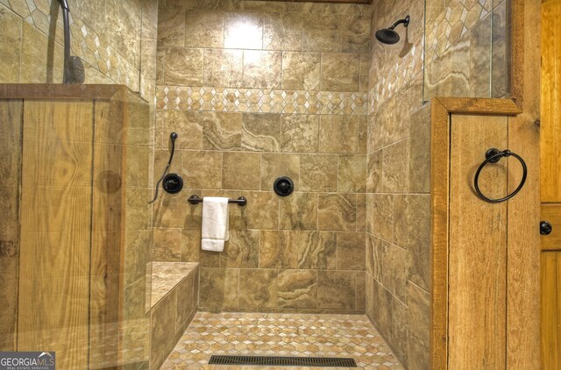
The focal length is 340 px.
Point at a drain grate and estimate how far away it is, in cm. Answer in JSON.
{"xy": [284, 361], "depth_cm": 181.8}
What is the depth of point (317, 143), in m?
2.46
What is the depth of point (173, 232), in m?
2.46
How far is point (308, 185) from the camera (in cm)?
245.5
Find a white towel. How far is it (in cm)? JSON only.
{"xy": [214, 224], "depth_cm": 236.5}
